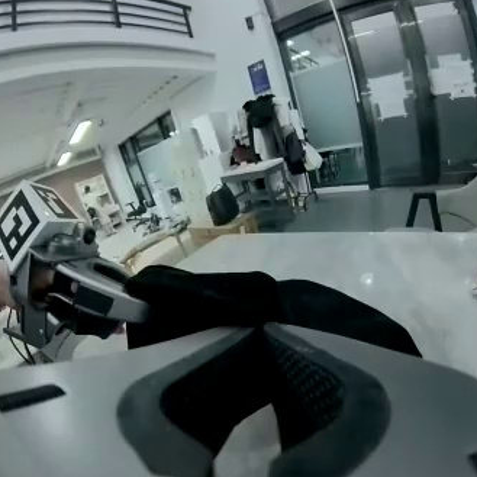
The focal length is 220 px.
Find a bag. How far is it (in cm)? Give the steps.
Position in the image: (221, 202)
Edge pixels: (213, 188), (229, 221)
Apparent size = sqrt((229 - 213)^2 + (221 - 188)^2) = 37 px
True size ≈ 38.7 cm
Distance = focal length * true size / apparent size = 220 * 38.7 / 37 = 230.1 cm
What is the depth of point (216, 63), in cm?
296.2
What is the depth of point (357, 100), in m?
2.568
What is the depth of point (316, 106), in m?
2.907
